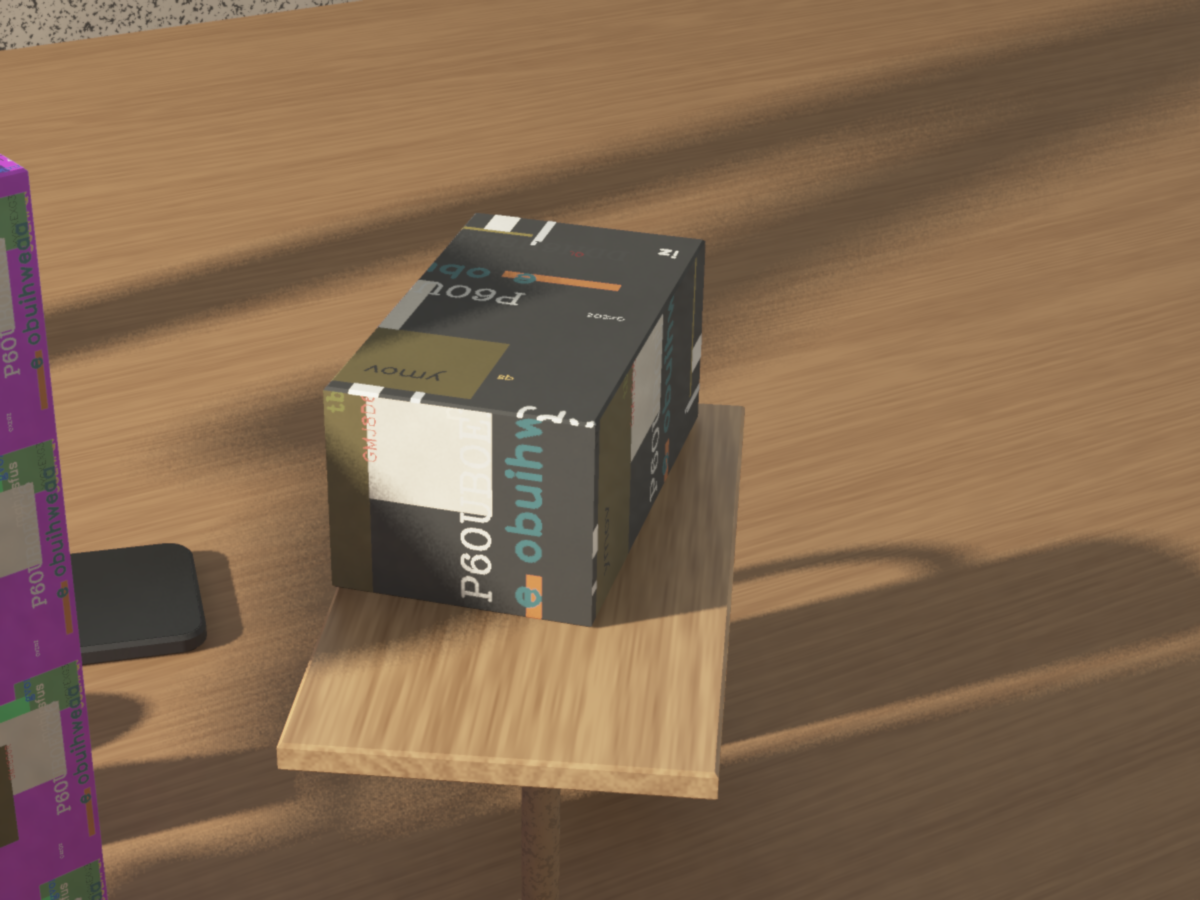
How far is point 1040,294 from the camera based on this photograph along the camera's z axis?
1.170 metres

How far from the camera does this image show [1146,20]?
1.613m

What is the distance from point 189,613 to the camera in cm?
86.1

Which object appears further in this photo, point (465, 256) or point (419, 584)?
point (465, 256)

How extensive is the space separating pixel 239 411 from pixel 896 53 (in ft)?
2.216

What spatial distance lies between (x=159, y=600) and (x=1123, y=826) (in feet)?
1.235

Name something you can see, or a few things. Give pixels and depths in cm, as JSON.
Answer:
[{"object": "box", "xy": [515, 418], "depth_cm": 55.4}]

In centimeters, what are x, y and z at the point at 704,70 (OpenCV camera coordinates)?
(7.1, -25.6, 149.2)

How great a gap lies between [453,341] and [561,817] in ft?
0.770

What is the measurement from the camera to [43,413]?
0.581 meters

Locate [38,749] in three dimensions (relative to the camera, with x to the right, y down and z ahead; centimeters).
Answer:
(-15.8, 8.4, 62.2)

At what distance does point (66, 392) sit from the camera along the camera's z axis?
1.047m

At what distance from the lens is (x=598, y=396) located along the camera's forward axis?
563mm

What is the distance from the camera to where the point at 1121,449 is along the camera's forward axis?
3.329 ft

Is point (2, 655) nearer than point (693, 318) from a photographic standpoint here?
Yes

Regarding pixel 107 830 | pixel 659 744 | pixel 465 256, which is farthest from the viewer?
pixel 107 830

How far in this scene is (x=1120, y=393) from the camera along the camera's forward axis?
106.6 cm

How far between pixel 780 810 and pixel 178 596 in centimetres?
26.0
